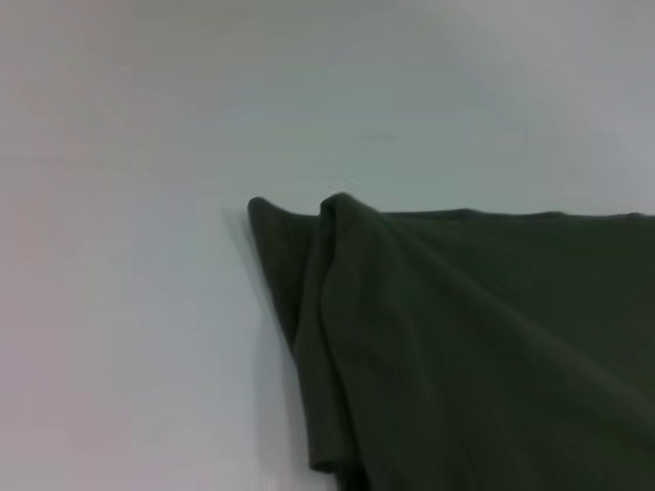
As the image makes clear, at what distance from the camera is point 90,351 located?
25.0 centimetres

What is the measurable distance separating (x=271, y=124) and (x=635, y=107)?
1.301 ft

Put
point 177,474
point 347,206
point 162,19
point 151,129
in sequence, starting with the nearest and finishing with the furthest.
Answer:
point 177,474 → point 347,206 → point 151,129 → point 162,19

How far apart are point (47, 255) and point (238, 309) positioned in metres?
0.090

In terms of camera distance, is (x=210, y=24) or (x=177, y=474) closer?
(x=177, y=474)

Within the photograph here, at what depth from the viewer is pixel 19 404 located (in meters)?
0.226

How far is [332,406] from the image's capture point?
0.236m

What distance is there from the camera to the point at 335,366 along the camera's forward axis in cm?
25.1

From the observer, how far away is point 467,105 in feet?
1.746

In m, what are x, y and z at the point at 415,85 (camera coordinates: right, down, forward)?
(0.081, -0.143, 0.541)

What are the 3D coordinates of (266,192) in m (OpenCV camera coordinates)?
(-0.032, -0.034, 0.363)

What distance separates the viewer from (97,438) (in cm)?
22.2

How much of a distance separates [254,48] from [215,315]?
317mm

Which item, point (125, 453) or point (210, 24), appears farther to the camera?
point (210, 24)

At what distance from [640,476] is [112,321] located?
0.756ft

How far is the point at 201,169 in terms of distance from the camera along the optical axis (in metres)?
0.369

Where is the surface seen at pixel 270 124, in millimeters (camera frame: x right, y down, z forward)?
(-35, -87, 430)

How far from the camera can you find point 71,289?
0.273 metres

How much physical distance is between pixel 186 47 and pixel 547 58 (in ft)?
1.309

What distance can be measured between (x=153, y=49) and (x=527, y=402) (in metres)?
0.373

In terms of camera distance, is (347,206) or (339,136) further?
(339,136)

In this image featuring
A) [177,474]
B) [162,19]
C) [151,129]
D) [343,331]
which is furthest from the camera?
[162,19]

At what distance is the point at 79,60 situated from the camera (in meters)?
0.441
